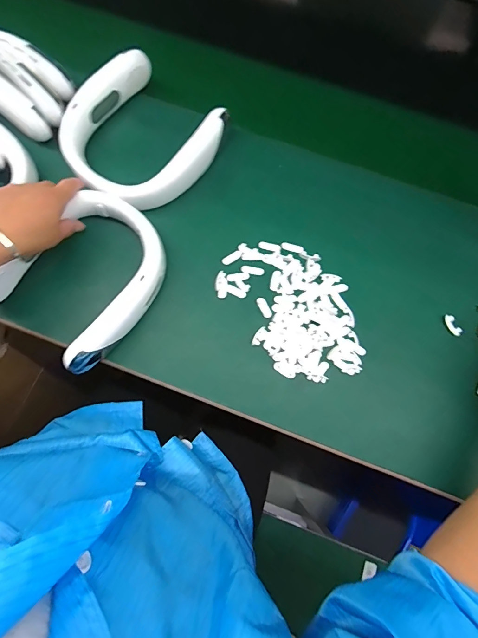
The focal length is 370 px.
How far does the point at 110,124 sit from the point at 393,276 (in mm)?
477

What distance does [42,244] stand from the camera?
0.426m

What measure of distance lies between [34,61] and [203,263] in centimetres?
36.4

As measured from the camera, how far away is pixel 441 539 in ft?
1.256

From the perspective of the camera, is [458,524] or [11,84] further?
[11,84]

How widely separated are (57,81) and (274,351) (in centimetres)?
47.6

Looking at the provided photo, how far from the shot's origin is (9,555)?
0.608 feet

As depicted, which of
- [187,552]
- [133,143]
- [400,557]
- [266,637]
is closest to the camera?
[266,637]

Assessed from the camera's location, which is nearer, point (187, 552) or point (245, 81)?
point (187, 552)

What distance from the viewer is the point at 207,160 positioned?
0.506m

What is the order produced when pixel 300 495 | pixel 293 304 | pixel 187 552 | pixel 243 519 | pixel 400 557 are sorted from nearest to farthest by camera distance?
1. pixel 187 552
2. pixel 400 557
3. pixel 293 304
4. pixel 243 519
5. pixel 300 495

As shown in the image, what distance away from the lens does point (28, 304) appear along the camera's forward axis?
0.486 m

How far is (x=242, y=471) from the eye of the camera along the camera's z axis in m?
0.650

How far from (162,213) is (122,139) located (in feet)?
0.628

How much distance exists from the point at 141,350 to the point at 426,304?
379 mm

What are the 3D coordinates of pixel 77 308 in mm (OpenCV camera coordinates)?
(-223, -14, 506)

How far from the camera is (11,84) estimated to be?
48.7cm

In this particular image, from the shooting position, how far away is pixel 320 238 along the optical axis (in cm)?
51.1

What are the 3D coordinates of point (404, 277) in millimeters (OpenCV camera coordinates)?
(226, -56, 498)

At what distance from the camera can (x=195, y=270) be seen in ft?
1.601

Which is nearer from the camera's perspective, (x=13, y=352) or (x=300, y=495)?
(x=13, y=352)

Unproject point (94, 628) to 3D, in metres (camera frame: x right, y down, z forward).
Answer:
(-0.075, 0.162, 0.192)

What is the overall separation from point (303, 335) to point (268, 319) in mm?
50
